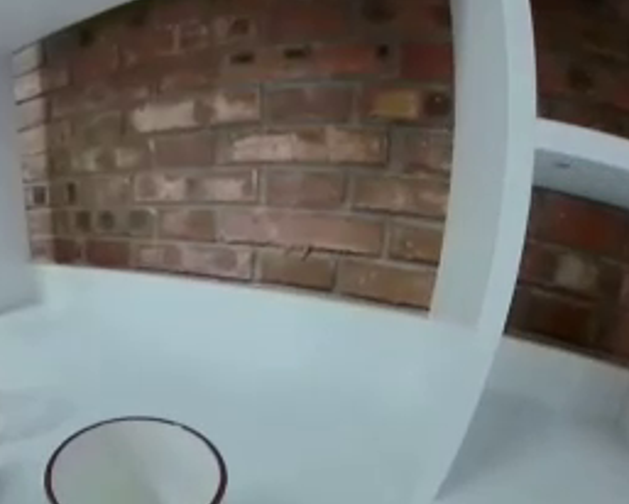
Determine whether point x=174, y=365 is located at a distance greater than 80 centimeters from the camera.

no

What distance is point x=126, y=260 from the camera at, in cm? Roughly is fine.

63 centimeters

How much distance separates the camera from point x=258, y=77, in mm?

552 millimeters

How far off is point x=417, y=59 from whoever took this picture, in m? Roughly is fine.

0.52 meters

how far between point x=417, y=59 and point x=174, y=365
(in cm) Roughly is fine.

50 centimeters

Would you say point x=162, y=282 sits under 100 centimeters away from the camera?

yes

